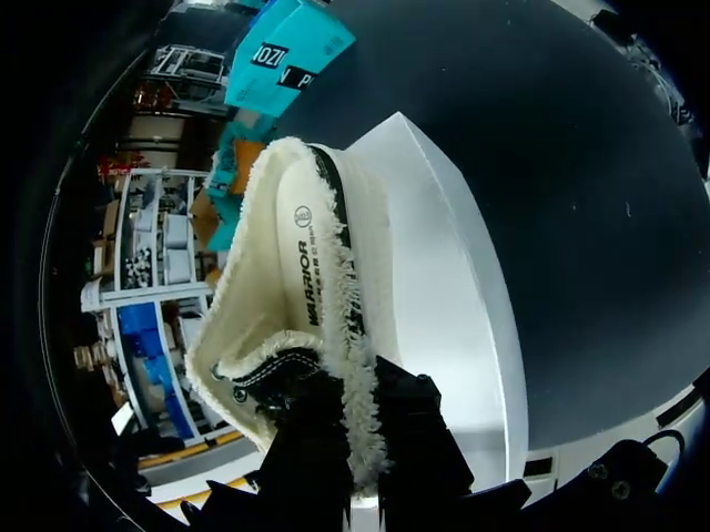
Operator: Is the camera more than 300 millimetres away from the surface at 384,144? Reply YES or NO.
Robot: NO
Operator: Give the depth of the surface at 175,377 relative to the camera. In mm, please. Answer in a sentence.
Robot: In camera coordinates, the surface at 175,377 has a depth of 1210 millimetres.
Operator: Quick one: the surface at 199,147 or the surface at 504,280, which is farther out from the camera? Answer in a sentence.
Robot: Looking at the surface at 504,280 and the surface at 199,147, the one further back is the surface at 199,147.
Operator: I want to know how far the surface at 506,186 is from the camera. In mm, please. Answer in a sentence.
Robot: In this image, the depth of the surface at 506,186 is roughly 206 millimetres.
Operator: From where the camera is, is the surface at 540,249 the more distant one compared to the surface at 482,440? Reply YES or NO.
Robot: NO
Operator: Estimate the true distance between the surface at 384,144 and the surface at 482,440. In mm, please. Answer in a sentence.
Robot: Going straight from the surface at 384,144 to the surface at 482,440 covers 359 millimetres.
Operator: Roughly how far is the surface at 540,249 from the surface at 506,186 in the actual scene? In mm, please. Answer in a sentence.
Robot: The segment joining the surface at 540,249 and the surface at 506,186 has a length of 77 millimetres.
Operator: Estimate, in the real 3D scene, the distance from the surface at 175,377 to the surface at 199,147. In mm, please. Answer in a sentence.
Robot: Taking depth into account, the surface at 175,377 and the surface at 199,147 are 2794 millimetres apart.
